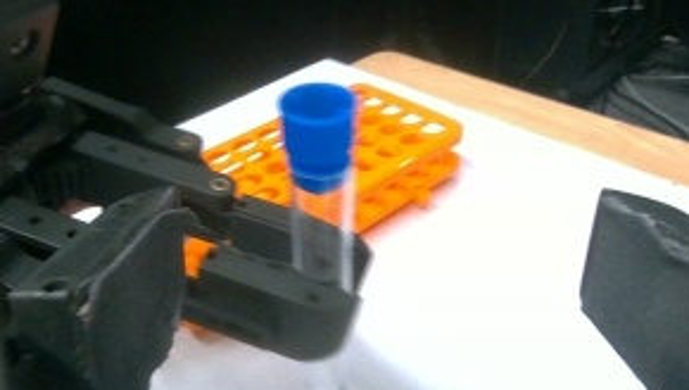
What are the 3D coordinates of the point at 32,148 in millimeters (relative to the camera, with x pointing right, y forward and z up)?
(-85, 137, 13)

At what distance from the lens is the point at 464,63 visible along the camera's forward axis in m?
1.618

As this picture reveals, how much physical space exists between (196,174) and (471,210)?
268 millimetres

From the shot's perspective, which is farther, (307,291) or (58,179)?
(58,179)

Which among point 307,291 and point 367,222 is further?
point 367,222

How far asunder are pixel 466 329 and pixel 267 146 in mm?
194

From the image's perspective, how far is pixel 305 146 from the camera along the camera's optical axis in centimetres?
10.3

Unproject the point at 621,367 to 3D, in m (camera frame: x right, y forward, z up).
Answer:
(0.142, 0.269, -0.089)

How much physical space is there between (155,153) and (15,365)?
0.100 metres

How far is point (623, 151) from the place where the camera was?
0.452 metres

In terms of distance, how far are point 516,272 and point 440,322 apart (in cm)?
6.3

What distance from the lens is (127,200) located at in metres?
0.085

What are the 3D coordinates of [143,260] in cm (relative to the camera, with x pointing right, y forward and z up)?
(-3.0, 7.6, -1.0)

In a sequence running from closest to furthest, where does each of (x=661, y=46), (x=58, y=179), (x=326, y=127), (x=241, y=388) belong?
(x=326, y=127) < (x=58, y=179) < (x=241, y=388) < (x=661, y=46)

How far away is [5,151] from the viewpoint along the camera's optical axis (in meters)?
0.133

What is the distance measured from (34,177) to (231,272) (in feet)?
0.218

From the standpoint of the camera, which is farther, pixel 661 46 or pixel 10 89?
pixel 661 46

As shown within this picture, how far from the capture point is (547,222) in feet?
1.187

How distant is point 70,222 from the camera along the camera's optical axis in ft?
0.406

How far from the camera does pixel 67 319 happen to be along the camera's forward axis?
2.38 inches

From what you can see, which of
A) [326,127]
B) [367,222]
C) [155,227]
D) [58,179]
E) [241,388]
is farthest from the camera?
[367,222]

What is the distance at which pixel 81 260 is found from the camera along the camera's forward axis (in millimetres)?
67

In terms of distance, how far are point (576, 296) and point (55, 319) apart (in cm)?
30.5
